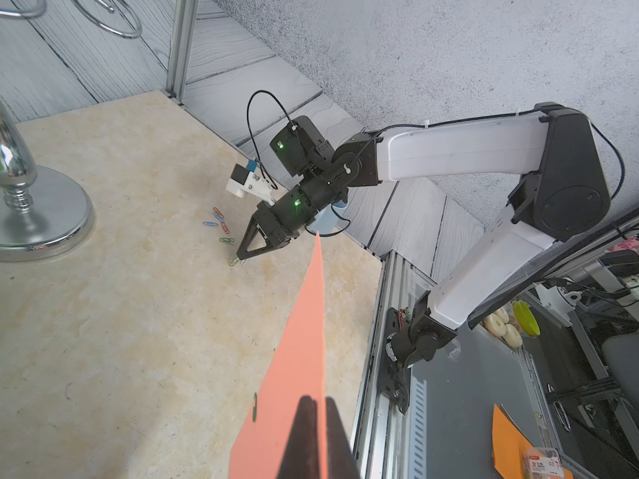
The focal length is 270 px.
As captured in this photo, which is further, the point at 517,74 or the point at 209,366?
the point at 517,74

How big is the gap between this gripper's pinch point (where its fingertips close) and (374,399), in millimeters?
442

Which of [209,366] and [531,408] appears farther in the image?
[531,408]

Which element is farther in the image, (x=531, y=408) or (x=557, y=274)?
(x=531, y=408)

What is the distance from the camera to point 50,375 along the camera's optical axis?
269mm

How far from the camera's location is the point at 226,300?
429 mm

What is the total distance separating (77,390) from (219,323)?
171 millimetres

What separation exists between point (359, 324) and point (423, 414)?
19.4 cm

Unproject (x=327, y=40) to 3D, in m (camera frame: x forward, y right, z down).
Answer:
(0.600, 0.015, -0.399)

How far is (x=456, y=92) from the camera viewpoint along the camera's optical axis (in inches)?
22.81

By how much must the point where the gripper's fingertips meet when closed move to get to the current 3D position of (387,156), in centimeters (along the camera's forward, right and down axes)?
(26.3, 9.1, -15.5)

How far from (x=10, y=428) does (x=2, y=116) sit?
291mm

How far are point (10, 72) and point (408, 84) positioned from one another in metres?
0.69

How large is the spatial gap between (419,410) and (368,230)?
464 millimetres

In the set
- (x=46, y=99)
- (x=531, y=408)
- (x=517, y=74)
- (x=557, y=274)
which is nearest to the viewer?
(x=46, y=99)

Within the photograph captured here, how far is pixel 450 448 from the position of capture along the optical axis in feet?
1.62

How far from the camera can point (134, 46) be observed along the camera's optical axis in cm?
56.6

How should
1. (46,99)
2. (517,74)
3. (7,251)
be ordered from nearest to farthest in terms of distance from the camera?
(7,251) → (46,99) → (517,74)

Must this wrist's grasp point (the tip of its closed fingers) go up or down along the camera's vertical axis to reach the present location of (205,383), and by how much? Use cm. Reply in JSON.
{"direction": "down", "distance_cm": 12.5}

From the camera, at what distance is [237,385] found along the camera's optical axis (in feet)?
1.19

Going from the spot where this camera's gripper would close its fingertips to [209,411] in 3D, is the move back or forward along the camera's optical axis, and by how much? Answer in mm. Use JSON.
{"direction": "forward", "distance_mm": 234}

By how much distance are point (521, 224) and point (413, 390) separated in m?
0.36

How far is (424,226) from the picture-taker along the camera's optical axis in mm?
782

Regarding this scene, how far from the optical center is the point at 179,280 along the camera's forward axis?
0.41 metres

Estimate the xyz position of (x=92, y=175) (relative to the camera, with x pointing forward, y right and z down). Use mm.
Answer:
(434, -377, -99)

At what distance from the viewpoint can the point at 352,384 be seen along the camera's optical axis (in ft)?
1.52

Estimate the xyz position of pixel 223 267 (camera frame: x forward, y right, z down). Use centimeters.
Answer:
(46.4, -17.0, 4.8)
